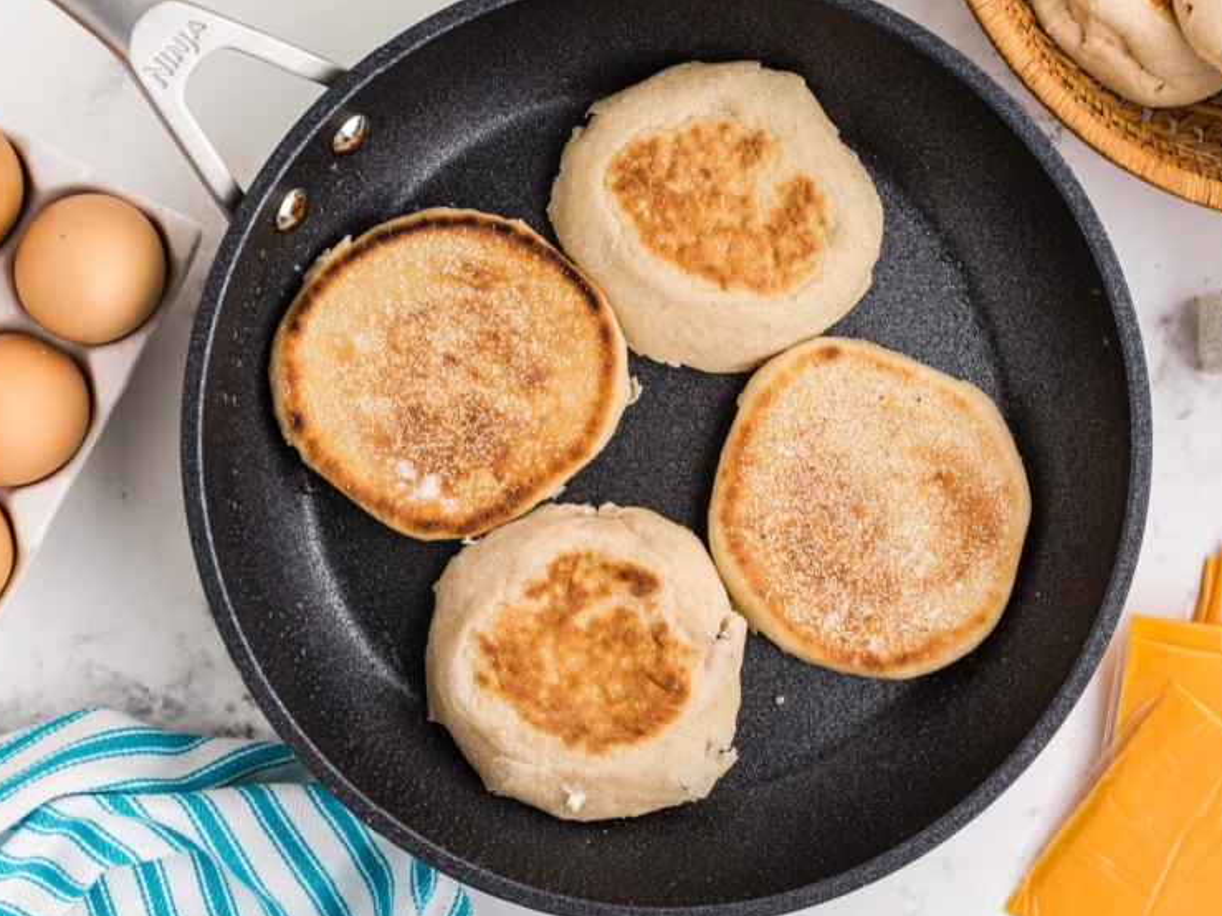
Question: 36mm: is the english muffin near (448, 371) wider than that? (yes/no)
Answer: Yes.

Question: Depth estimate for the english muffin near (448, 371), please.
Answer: 47cm.

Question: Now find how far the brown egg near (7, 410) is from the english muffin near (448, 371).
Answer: 11cm.

